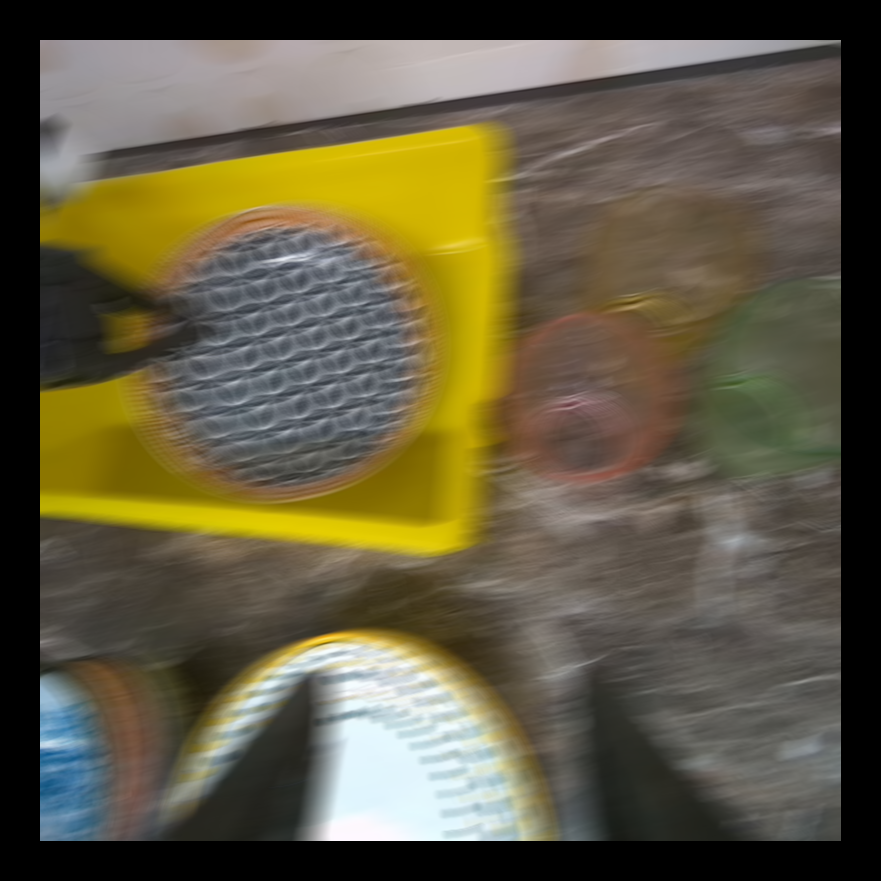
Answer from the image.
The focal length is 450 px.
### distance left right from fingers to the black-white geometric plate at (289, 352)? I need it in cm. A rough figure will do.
The sideways correction needed to align the end effector with the black-white geometric plate at (289, 352) is 12 centimeters to the left.

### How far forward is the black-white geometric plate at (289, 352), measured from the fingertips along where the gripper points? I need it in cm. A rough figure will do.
Counting only the direction the gripper points, the black-white geometric plate at (289, 352) is ahead of the jaw tips by 26 centimeters.

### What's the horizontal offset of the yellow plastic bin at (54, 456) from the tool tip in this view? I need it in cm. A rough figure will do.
The lateral offset of the yellow plastic bin at (54, 456) from the gripper fingertips is 31 centimeters to the left.

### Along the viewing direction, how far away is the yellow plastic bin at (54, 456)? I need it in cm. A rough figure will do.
The z-distance from the camera to the yellow plastic bin at (54, 456) is 36 centimeters.

